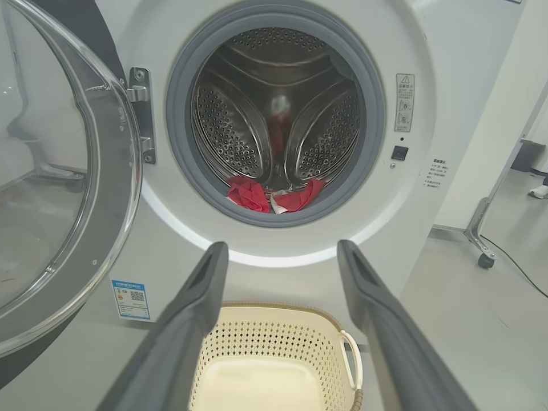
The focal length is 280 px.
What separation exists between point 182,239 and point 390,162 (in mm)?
364

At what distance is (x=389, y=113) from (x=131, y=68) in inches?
14.30

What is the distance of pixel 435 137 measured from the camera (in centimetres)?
38.3

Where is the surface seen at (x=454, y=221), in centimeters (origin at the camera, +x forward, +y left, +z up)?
(113.7, -76.1, -6.7)

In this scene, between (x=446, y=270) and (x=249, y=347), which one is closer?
(x=249, y=347)

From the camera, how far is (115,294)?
556mm

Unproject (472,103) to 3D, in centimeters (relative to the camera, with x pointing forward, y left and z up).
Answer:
(35.8, -26.2, 13.6)

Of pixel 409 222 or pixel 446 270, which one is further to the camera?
pixel 446 270

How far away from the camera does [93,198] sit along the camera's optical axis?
31.8cm

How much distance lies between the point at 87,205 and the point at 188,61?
0.23m

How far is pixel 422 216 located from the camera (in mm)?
440

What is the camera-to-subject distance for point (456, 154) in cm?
38.9

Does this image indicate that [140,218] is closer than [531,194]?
Yes

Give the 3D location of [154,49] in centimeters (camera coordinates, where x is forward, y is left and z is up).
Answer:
(37.9, 16.1, 21.0)

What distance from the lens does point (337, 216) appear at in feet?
1.52

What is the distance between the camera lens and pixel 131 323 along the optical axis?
60.2 cm

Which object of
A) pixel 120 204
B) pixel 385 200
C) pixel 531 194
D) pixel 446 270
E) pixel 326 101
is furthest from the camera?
pixel 531 194

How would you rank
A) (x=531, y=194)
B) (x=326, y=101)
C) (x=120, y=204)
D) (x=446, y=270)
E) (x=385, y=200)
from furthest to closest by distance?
1. (x=531, y=194)
2. (x=446, y=270)
3. (x=326, y=101)
4. (x=385, y=200)
5. (x=120, y=204)

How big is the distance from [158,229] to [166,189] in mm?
73

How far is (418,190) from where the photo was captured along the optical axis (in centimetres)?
41.6

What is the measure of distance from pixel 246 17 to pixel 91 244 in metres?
0.34

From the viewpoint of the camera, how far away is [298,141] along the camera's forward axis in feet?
2.52

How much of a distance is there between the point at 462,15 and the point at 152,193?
19.29 inches
